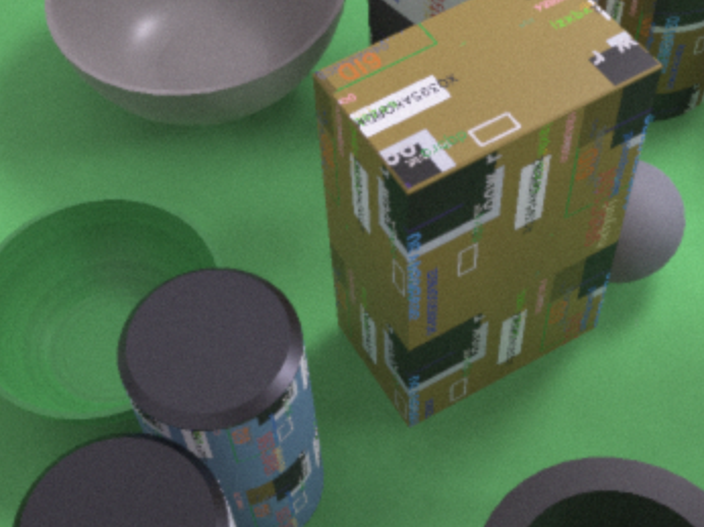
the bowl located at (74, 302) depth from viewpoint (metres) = 0.548
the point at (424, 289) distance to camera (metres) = 0.423
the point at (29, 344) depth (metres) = 0.529
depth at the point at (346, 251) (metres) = 0.468
